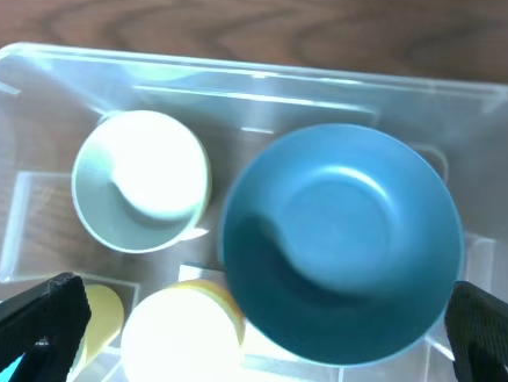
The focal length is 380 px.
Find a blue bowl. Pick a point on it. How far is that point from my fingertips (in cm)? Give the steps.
Where the fingertips would meet: pixel (260, 309), depth: about 9.5 cm
Blue bowl: pixel (342, 231), depth: about 32.8 cm
Forward = object depth - fingertip depth = 32.8 - 9.5 = 23.3 cm
Right of the fingertips: about 7.1 cm
Down from the fingertips: about 1.7 cm
Distance = sqrt(forward^2 + right^2 + down^2) = sqrt(23.3^2 + 7.1^2 + 1.7^2) = 24.4 cm
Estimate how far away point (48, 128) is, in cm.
32.8
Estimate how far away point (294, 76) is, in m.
0.25
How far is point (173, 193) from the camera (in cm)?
36.0
